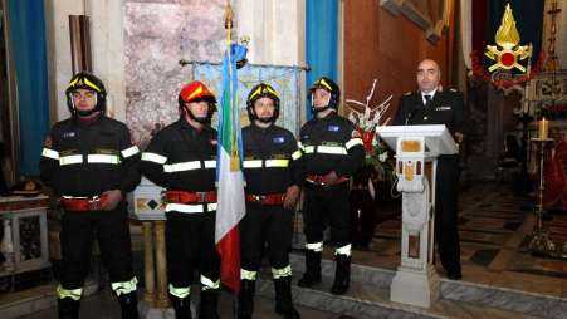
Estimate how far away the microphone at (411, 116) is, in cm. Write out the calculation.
Opposite edges: (413, 109), (408, 125)
Real size across the line of sight ~ 16.2 cm
Size in the image = sqrt((413 - 408)**2 + (125 - 109)**2) = 17 px
Focal length ~ 460 px
Distance from the camera = focal length * real size / size in the image = 460 * 16.2 / 17 = 438.4 cm
